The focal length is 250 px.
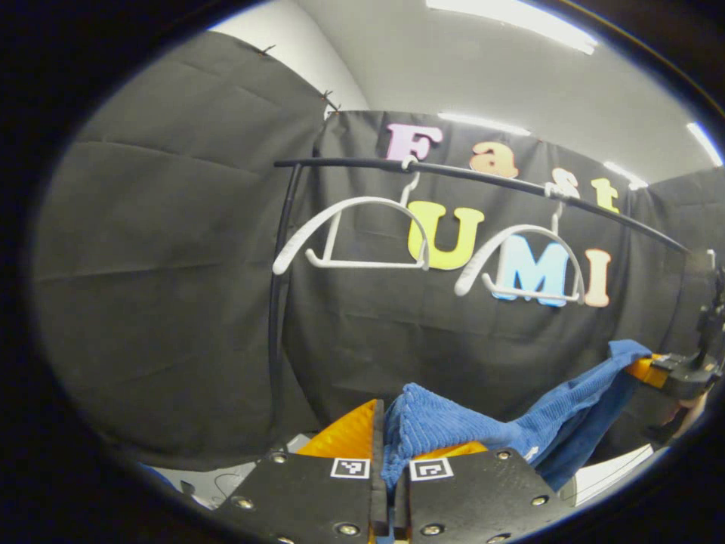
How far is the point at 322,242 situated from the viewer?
103.2cm

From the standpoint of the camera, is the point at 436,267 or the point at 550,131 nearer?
the point at 436,267

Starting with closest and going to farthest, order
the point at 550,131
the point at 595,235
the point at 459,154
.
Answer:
the point at 595,235, the point at 459,154, the point at 550,131

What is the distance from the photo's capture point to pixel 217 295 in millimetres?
760

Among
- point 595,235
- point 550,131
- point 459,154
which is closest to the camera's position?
point 595,235

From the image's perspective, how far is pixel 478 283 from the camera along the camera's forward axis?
904 millimetres

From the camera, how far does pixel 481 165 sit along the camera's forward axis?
95.4cm

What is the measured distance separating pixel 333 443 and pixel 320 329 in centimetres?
98.7

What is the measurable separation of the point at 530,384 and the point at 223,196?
148.1 cm

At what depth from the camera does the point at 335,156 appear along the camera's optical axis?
3.582ft

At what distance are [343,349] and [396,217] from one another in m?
0.69

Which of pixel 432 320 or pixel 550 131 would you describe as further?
pixel 550 131

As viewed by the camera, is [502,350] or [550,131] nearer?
[502,350]

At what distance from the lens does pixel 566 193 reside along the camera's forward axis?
10.47 inches

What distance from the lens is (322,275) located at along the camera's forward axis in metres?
1.04

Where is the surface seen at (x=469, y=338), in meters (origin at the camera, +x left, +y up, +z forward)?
(-0.427, -0.306, 0.872)

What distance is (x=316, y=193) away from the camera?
3.550 ft

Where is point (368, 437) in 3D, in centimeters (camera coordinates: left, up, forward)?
(0.0, -8.4, 8.4)

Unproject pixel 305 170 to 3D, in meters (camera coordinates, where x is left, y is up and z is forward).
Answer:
(0.295, 0.567, 1.076)

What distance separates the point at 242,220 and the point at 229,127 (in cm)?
44.2

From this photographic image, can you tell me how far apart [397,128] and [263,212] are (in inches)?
32.63

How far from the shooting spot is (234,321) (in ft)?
2.71

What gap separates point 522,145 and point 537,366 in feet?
4.03
